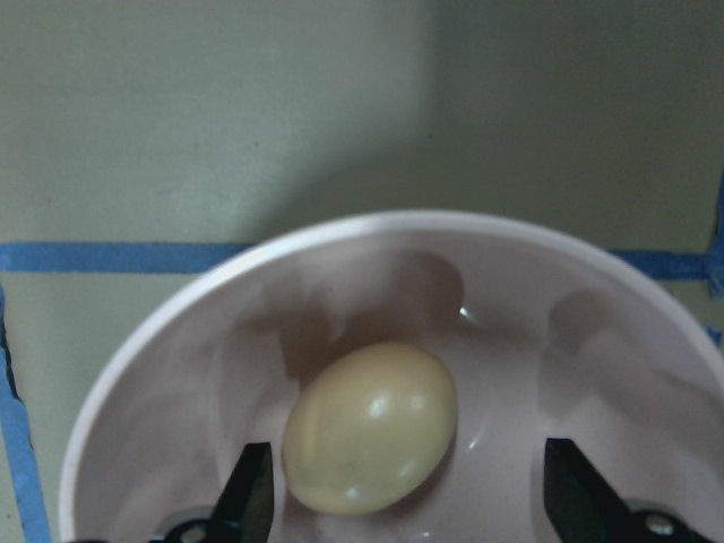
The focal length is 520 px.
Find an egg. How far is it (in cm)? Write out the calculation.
Position in the image: (370, 442)
Edges: (299, 500), (439, 360)
Apparent span = √((439 − 299)² + (500 − 360)²) = 198 px
Actual span ≈ 5.6 cm
Depth = focal length × actual span ÷ apparent span = 520 × 5.6 ÷ 198 = 14.7 cm
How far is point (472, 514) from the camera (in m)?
0.176
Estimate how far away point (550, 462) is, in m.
0.145
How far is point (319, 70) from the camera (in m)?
0.151
